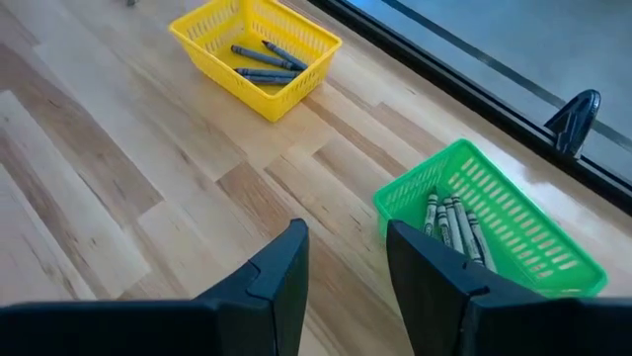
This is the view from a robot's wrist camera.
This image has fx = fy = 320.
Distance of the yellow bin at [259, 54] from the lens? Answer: 39.1 centimetres
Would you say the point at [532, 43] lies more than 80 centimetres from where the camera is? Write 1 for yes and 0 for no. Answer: 1
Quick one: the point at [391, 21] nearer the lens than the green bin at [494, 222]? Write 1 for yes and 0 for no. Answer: 0
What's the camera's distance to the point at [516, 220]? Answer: 27.7 centimetres
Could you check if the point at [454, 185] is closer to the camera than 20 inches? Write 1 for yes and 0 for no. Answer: 1
